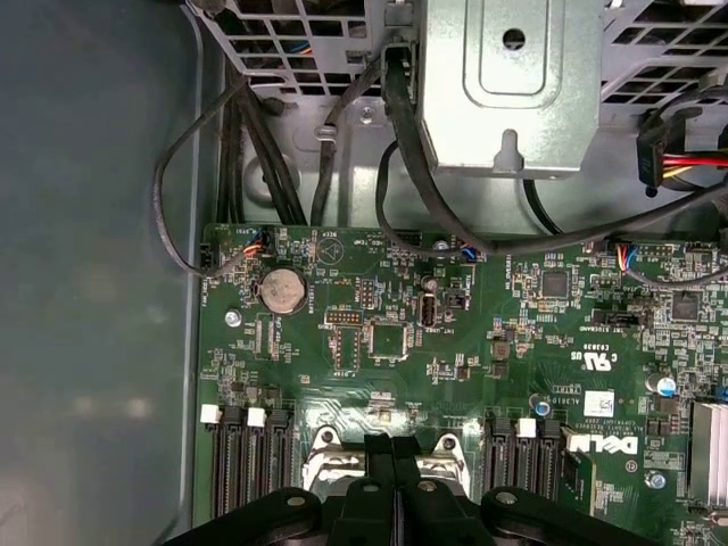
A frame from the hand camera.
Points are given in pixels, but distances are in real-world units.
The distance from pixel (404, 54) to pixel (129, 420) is 0.159 m.
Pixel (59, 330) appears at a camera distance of 0.125 m.
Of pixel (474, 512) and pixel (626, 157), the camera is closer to pixel (474, 512).
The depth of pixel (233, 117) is 0.220 m.
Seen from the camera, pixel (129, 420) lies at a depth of 0.161 m.
